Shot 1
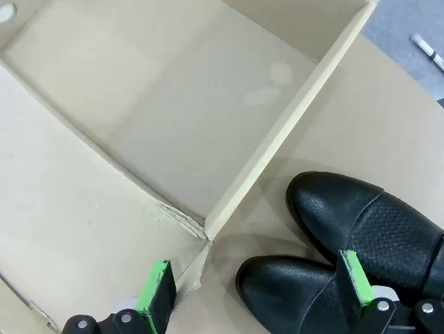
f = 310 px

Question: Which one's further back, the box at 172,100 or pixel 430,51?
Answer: pixel 430,51

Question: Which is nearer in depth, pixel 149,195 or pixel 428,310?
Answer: pixel 428,310

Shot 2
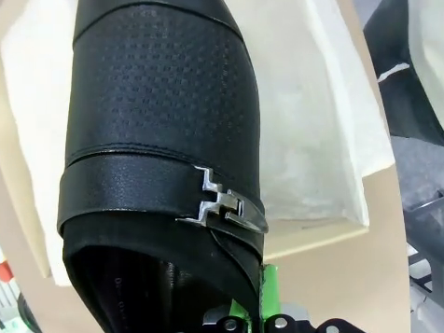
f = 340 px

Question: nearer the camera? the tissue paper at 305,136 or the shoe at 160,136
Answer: shoe

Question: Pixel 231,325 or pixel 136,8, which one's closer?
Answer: pixel 231,325

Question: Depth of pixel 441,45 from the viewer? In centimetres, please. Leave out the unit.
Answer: 35.7

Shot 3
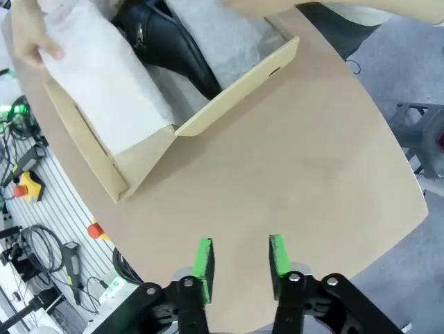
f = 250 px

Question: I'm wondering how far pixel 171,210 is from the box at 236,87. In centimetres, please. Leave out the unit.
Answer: 27.2

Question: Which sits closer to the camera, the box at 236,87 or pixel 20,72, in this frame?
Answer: box at 236,87

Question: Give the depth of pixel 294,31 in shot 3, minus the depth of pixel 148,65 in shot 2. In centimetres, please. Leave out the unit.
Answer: 26.5

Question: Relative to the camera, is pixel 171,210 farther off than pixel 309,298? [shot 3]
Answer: Yes

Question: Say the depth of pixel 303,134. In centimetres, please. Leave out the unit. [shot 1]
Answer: 29.4

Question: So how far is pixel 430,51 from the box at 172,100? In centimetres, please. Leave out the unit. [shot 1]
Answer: 165.8

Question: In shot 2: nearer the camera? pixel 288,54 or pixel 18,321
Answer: pixel 288,54

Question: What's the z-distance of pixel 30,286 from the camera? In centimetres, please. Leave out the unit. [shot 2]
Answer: 46.9

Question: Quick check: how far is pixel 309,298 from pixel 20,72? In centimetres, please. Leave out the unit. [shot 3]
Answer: 81.0

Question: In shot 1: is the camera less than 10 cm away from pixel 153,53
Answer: No

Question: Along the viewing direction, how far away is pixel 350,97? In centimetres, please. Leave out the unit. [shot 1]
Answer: 30.5

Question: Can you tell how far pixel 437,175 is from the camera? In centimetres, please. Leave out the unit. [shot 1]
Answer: 29.9

